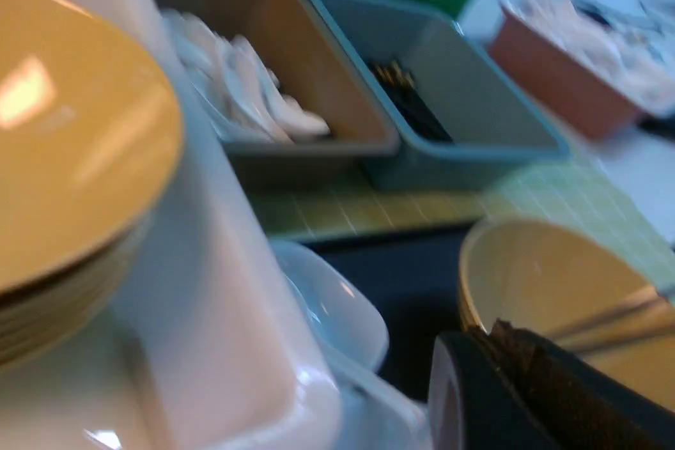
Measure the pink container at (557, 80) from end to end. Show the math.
Actual size ≈ 23.4 cm
Edge pixels: (496, 36), (621, 128)
Apparent size = √((621 − 496)² + (128 − 36)²) = 155 px
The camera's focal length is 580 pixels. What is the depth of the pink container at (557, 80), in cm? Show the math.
Depth = focal length × actual size ÷ apparent size = 580 × 23.4 ÷ 155 = 87.6 cm
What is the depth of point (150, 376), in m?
0.330
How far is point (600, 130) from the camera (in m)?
0.863
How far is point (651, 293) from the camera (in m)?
0.477
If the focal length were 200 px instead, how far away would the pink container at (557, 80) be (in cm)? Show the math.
Depth = focal length × actual size ÷ apparent size = 200 × 23.4 ÷ 155 = 30.2 cm
